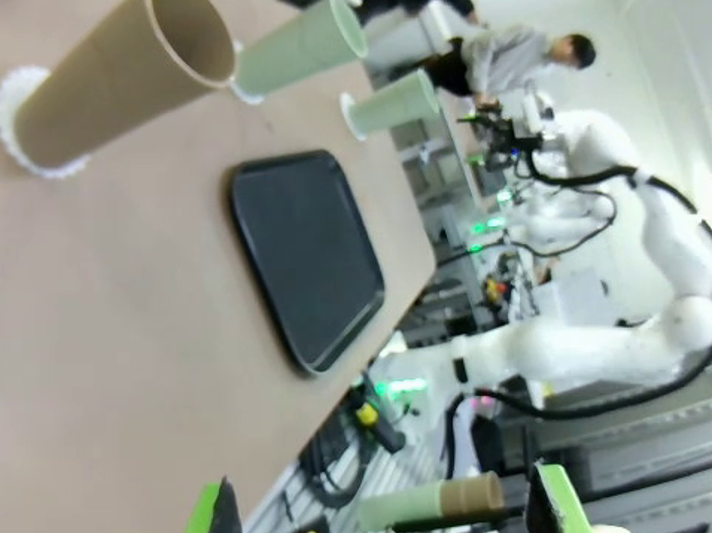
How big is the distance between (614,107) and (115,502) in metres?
5.144

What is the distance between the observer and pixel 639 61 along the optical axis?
4.329 metres

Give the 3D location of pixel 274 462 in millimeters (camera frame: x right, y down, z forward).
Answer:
(-80, 193, 511)

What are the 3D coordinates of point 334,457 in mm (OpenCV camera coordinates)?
(-35, 319, 872)

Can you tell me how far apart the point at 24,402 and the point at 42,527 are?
8.1 cm

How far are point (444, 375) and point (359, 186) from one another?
1.450 feet

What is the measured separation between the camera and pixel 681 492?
3.091m

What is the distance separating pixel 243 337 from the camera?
53.1 centimetres

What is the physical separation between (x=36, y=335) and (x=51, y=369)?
2.5cm

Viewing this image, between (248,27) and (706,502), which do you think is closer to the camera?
(248,27)

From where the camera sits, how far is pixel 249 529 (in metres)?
0.644

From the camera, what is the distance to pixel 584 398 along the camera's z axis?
4361mm

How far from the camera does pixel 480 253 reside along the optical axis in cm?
255.1

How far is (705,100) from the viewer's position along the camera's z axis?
3.333 m

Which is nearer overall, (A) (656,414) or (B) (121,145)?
(B) (121,145)

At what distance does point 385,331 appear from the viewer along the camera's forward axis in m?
0.867

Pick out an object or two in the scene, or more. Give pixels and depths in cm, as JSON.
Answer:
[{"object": "brown cup", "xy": [121, 72], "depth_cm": 28.9}]

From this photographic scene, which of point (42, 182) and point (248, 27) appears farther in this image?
point (248, 27)
